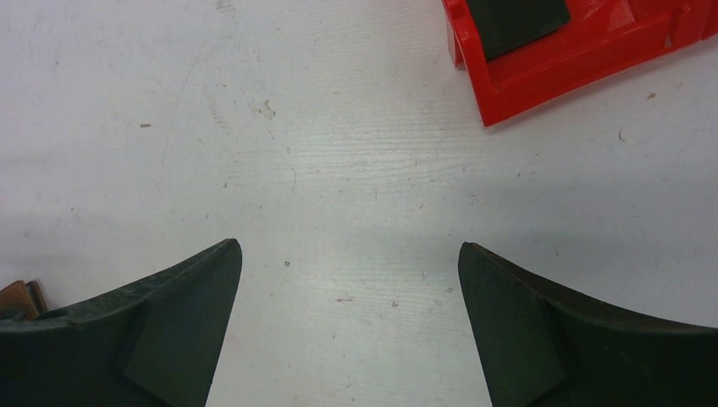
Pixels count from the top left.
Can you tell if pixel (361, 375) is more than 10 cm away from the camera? Yes
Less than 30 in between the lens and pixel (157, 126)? Yes
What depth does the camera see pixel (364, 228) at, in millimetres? 287 mm
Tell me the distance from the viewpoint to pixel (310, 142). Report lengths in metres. 0.295 m
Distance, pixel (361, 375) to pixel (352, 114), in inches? 8.1 in
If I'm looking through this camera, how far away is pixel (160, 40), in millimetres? 327 mm
